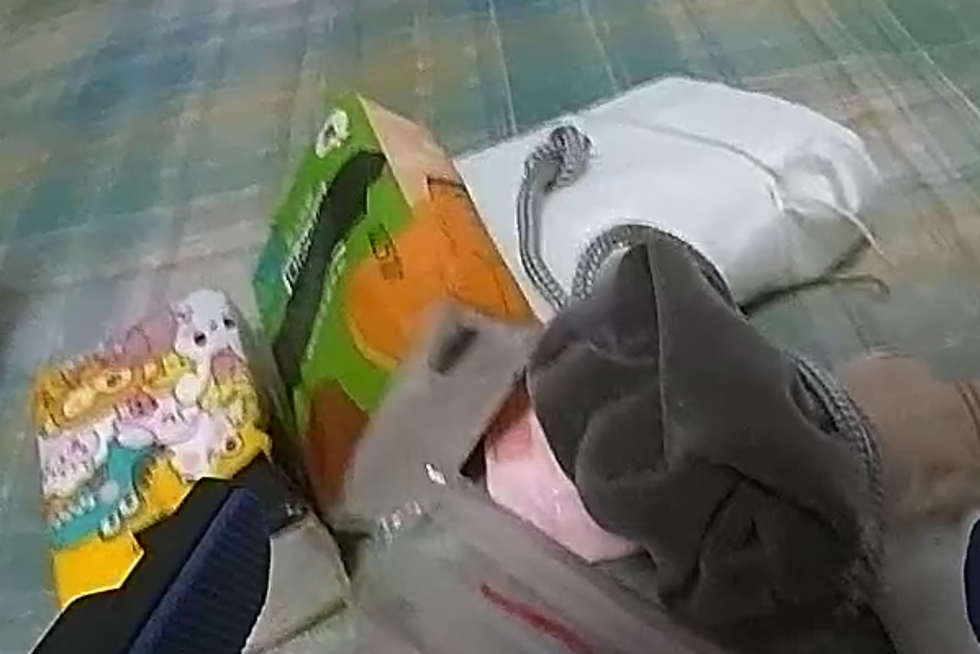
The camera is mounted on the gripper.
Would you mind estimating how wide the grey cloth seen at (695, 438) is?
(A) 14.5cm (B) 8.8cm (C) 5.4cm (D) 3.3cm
D
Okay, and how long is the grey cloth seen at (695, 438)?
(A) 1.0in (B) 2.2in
B
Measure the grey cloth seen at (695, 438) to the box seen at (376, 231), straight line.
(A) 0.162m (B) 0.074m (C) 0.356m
B
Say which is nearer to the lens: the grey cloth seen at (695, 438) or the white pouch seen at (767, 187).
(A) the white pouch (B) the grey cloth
B
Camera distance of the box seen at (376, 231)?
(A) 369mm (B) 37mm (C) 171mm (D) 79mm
C
